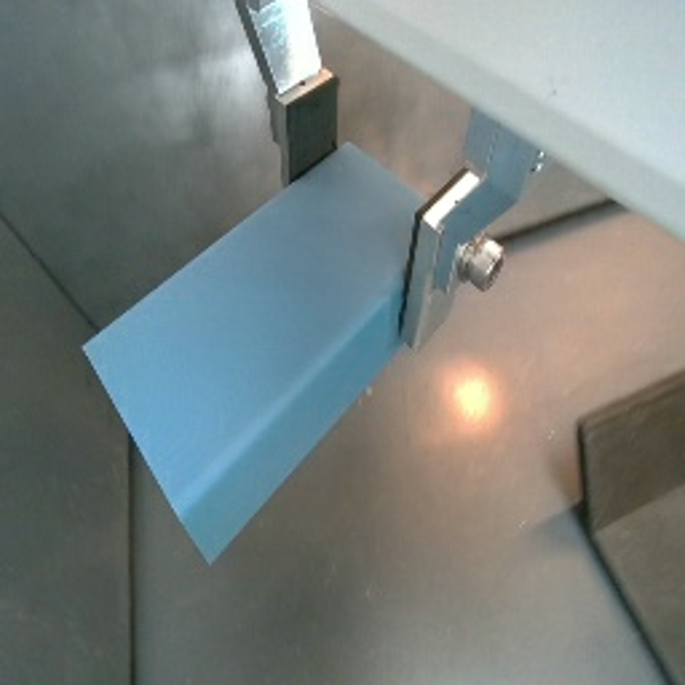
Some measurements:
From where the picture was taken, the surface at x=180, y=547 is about one hundred ninety-seven millimetres away.
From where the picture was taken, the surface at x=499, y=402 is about two hundred thirty-two millimetres away.
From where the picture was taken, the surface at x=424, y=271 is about one hundred twenty-two millimetres away.
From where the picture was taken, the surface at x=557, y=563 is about one hundred ninety millimetres away.
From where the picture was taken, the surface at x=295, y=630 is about one hundred seventy-nine millimetres away.
